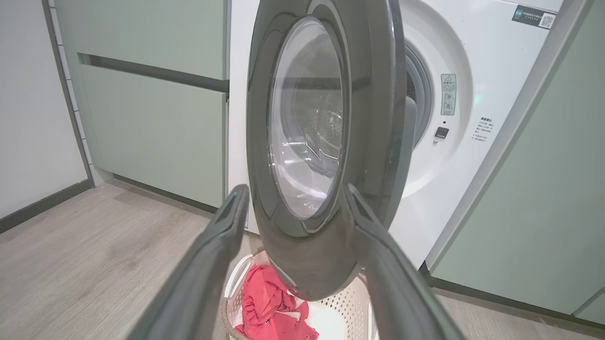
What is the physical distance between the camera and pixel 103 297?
557 mm

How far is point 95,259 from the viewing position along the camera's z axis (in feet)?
2.122

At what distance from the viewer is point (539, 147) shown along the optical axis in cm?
44.7

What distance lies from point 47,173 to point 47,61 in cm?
37.2

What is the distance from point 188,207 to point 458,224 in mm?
887

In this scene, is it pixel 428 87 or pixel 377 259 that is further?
pixel 428 87

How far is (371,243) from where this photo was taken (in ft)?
0.253

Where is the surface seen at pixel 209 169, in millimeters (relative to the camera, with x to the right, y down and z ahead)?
(-282, 20, 714)

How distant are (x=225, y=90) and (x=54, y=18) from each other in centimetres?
58.7

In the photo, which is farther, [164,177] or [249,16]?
[164,177]

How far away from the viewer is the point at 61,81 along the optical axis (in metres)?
0.709

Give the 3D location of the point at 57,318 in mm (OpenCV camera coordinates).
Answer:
(-562, 360, 493)

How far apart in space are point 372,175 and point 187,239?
2.554 ft

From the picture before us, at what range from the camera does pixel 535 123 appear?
43.2cm

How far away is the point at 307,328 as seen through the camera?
53.0 cm

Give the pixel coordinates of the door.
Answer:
(331, 141)

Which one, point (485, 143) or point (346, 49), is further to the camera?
point (485, 143)

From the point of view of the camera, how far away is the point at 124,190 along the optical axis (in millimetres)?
938
